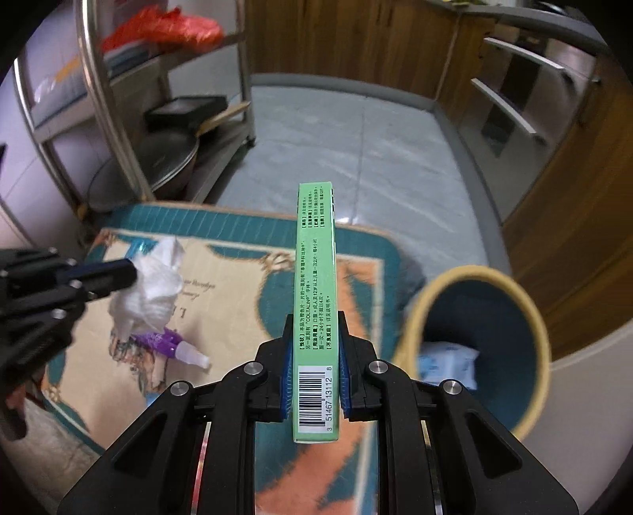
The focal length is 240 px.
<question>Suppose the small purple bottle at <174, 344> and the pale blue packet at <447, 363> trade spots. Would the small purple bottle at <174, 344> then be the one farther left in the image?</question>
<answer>No</answer>
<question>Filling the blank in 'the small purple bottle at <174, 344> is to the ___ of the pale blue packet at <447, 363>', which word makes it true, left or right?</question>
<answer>Left</answer>
